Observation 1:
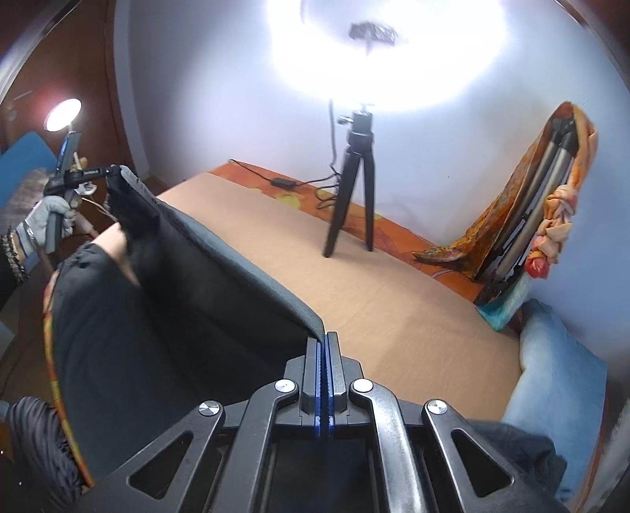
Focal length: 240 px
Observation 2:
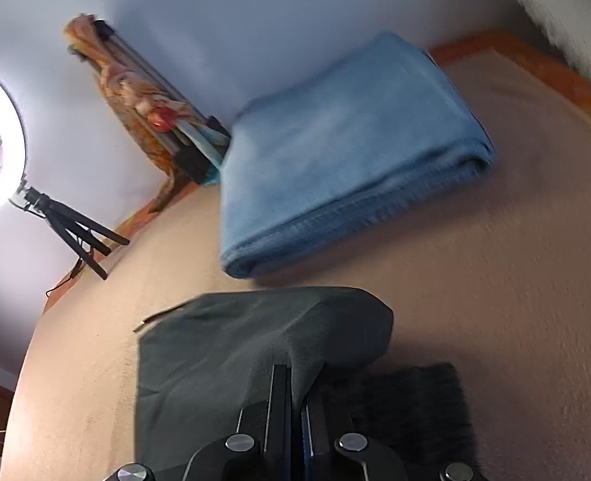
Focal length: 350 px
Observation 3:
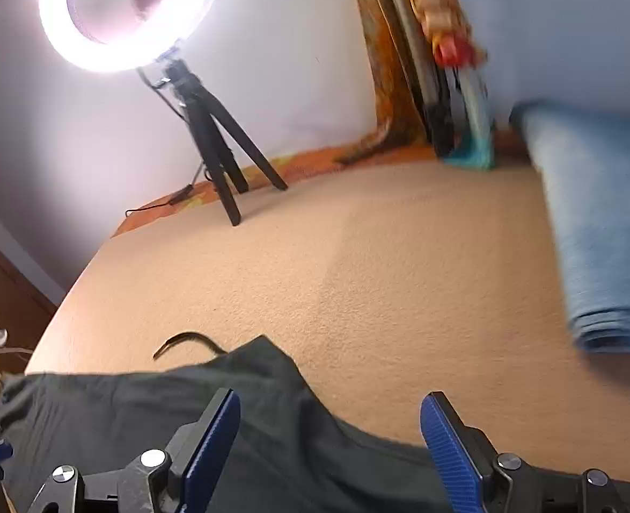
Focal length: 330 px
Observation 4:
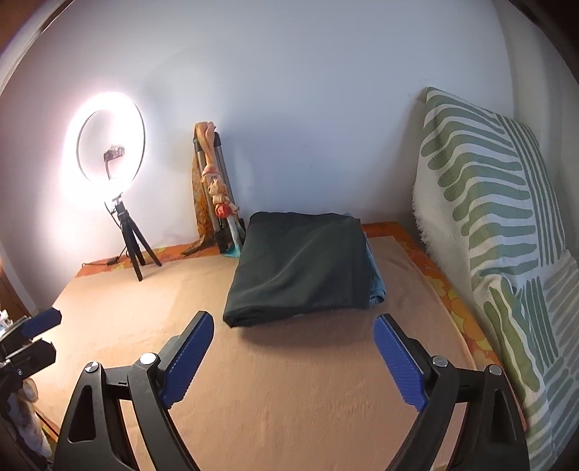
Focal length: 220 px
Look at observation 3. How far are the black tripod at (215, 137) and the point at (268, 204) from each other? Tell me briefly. About 0.103 metres.
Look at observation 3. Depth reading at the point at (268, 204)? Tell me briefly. 0.381 metres from the camera.
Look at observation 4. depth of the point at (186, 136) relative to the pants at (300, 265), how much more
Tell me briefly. Just about 0.070 metres.
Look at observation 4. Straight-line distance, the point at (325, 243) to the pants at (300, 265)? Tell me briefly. Roughly 0.063 metres.
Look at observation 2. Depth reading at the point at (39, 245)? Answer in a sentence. The point at (39, 245) sits about 0.635 metres away.
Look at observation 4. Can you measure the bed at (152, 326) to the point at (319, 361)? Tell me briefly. Around 0.337 metres, point to point.
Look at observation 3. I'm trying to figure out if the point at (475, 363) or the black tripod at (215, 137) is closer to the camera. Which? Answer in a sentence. Pretty sure it's the point at (475, 363).
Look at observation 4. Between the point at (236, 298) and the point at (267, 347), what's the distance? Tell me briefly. Close to 0.096 metres.
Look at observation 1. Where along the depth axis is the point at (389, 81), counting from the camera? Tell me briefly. Around 0.261 metres.
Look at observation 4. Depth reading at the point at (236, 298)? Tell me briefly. 0.353 metres or so.
